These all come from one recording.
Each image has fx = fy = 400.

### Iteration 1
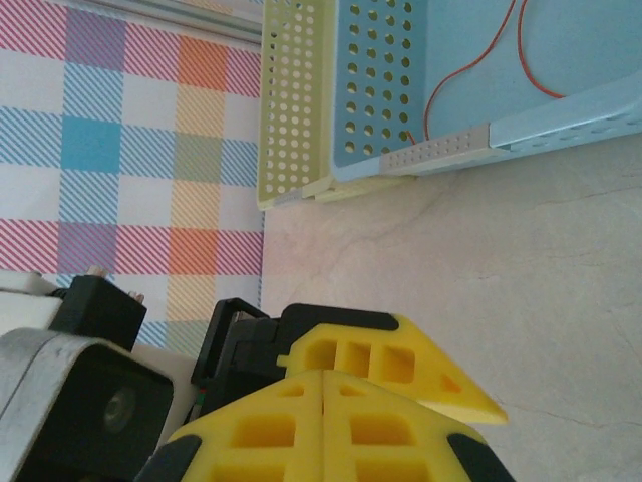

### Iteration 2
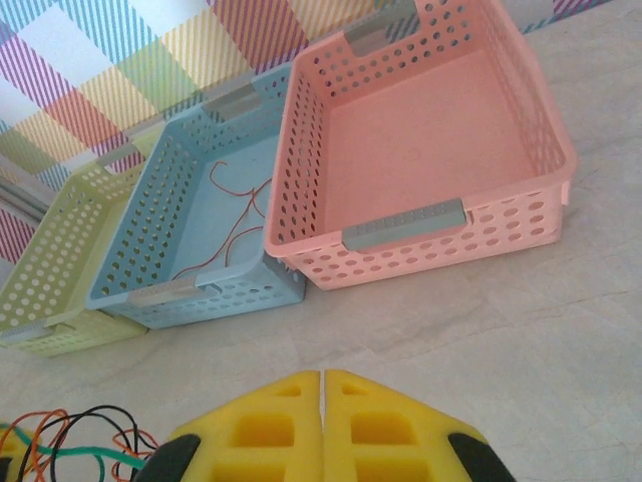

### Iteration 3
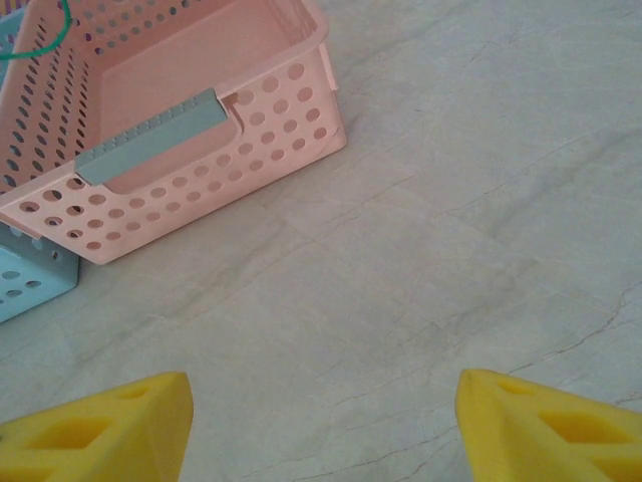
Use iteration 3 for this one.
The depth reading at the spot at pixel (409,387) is 0.175 m.
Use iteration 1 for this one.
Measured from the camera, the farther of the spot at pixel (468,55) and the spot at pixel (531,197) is the spot at pixel (468,55).
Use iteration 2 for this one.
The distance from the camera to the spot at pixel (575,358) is 0.238 m.
